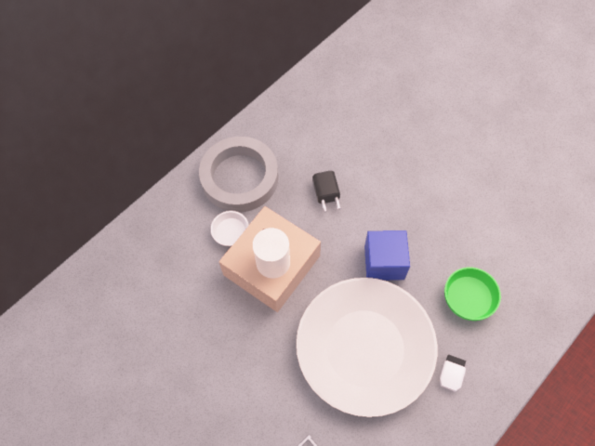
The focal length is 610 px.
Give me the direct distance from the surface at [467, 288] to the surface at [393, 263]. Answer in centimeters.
11
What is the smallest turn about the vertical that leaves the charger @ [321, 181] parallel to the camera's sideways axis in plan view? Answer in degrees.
78
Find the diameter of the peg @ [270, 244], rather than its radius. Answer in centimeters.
4
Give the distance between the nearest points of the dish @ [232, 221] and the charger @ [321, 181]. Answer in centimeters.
10
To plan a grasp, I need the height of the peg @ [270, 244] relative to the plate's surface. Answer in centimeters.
5
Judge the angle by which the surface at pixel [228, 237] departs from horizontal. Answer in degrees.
0
